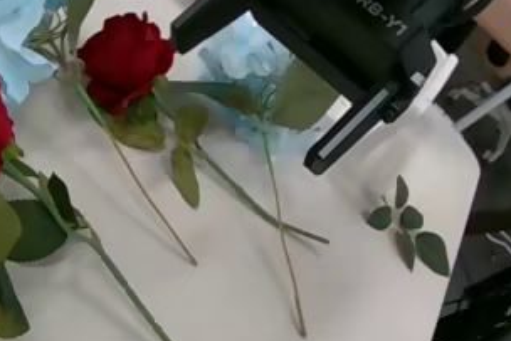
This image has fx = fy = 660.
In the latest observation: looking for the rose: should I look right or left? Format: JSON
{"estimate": "left"}
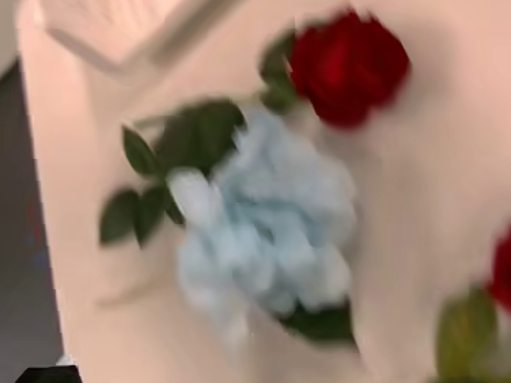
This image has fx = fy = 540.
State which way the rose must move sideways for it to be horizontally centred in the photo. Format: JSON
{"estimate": "left"}
